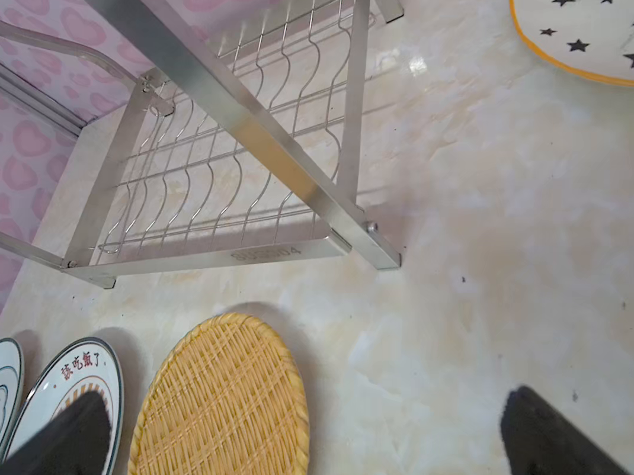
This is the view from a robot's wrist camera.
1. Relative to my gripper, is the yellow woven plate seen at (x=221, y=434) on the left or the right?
left
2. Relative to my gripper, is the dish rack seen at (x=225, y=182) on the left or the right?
left
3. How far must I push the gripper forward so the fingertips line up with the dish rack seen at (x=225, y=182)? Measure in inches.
14.3
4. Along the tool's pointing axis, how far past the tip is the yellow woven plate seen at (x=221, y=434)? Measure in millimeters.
136
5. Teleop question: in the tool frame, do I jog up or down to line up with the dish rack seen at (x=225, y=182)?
down
